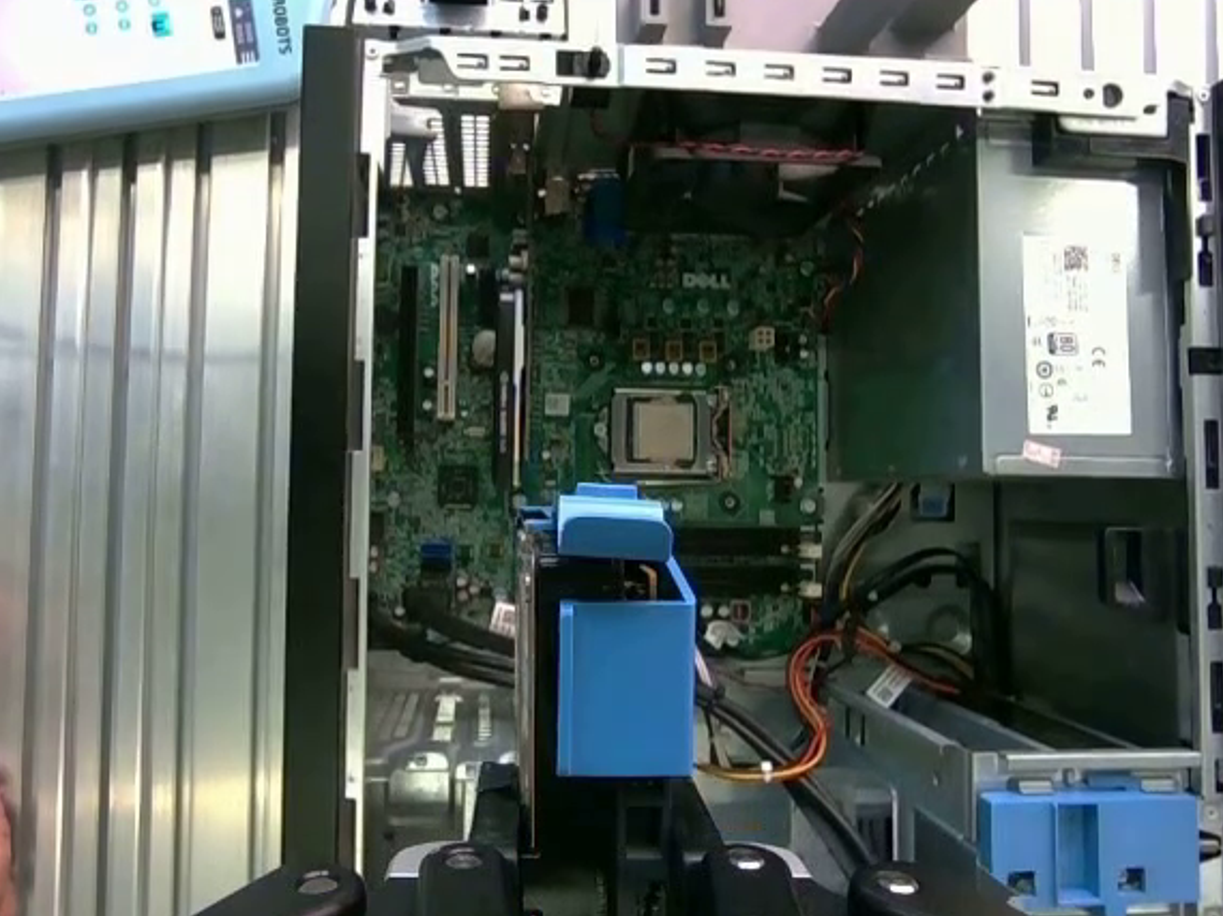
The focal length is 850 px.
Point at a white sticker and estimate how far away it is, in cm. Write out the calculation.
Location: (1073, 282)
Edge pixels: (1074, 244), (1080, 435)
Apparent size = sqrt((1080 - 1074)^2 + (435 - 244)^2) = 191 px
Actual size: about 7.6 cm
Depth = focal length * actual size / apparent size = 850 * 7.6 / 191 = 33.8 cm
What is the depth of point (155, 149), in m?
0.46
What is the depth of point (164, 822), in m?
0.44
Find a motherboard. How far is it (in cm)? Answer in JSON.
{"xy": [558, 352], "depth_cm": 45.7}
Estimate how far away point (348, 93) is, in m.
0.30
